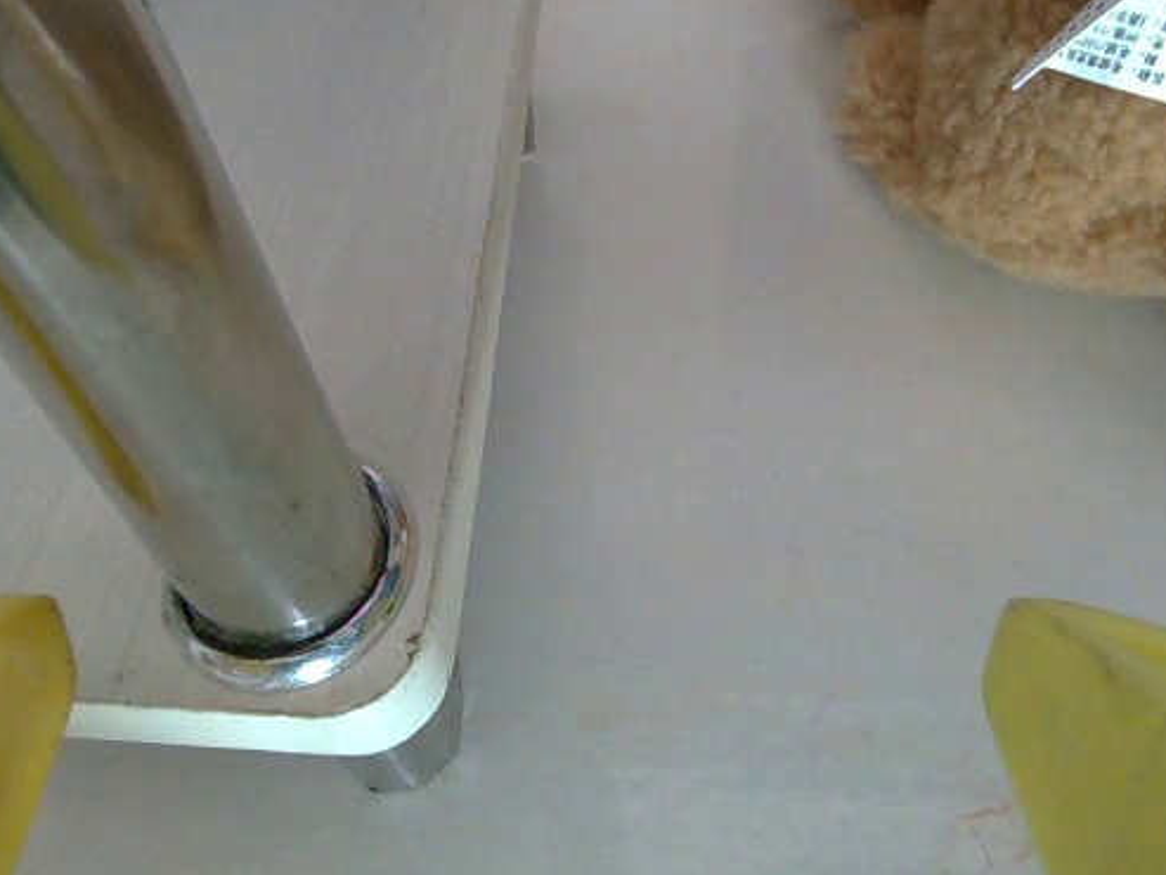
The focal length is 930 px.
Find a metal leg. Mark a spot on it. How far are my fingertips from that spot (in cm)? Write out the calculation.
Where the fingertips would meet: pixel (529, 646), depth ≈ 9.4 cm
Metal leg: pixel (403, 769), depth ≈ 15.1 cm
Ahead = object depth - fingertip depth = 15.1 - 9.4 = 5.7 cm
Right of the fingertips ≈ -2.0 cm
Down from the fingertips ≈ 4.1 cm
Distance = √(ahead² + right² + down²) = √(5.7² + (-2.0)² + 4.1²) = 7.3 cm
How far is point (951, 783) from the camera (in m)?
0.146
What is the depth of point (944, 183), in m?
0.192
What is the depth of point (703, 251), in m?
0.223
